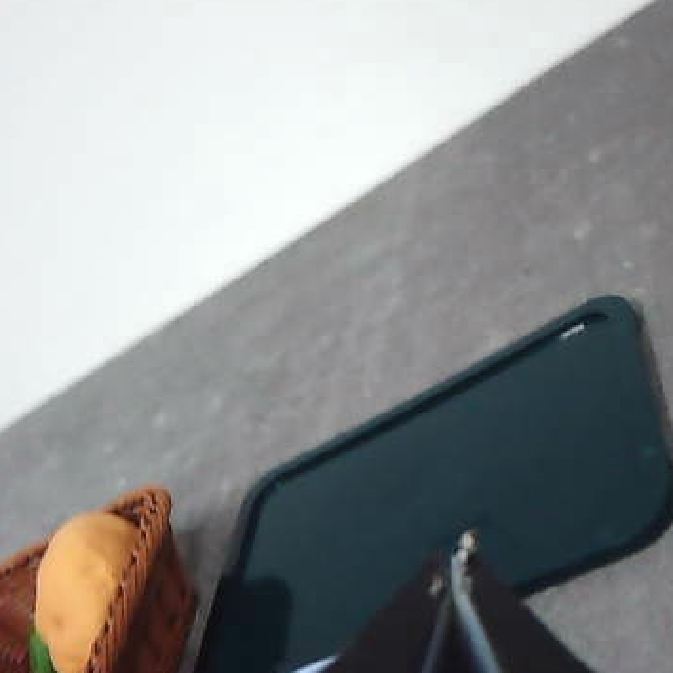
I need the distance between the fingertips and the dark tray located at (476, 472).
29.3 cm

